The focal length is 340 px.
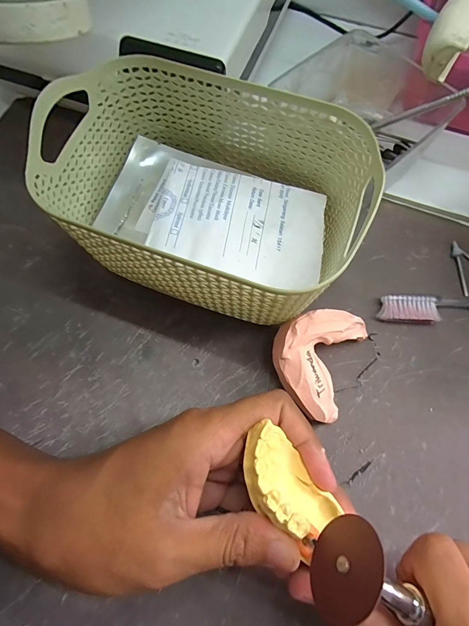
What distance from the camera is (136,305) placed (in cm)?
23.1

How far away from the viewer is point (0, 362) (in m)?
0.218

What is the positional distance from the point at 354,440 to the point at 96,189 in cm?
23.0

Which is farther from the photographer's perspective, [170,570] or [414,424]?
[414,424]

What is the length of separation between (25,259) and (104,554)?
0.199 m

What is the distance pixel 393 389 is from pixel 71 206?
232 millimetres

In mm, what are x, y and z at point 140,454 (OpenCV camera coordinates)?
(-41, 62, 147)

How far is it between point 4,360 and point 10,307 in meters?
0.037

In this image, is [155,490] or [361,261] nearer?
[155,490]

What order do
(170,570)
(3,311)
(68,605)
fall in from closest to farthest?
(170,570) → (68,605) → (3,311)

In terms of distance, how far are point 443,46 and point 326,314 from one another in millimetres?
168

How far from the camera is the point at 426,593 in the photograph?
12.7 cm

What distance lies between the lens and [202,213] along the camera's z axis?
20.4 cm

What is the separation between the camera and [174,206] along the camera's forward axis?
20.6 cm

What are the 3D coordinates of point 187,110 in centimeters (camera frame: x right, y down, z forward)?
(-3.0, -12.9, 21.4)

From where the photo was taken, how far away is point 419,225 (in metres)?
0.256

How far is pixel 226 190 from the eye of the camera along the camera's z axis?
21.4 centimetres

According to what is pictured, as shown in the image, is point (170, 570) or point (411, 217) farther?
point (411, 217)

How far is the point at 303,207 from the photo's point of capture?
21.8 cm

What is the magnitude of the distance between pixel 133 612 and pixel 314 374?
160mm

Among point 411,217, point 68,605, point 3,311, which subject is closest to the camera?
point 68,605

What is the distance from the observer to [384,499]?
0.197m

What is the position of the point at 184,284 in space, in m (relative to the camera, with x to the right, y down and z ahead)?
(-0.028, -0.016, 0.184)
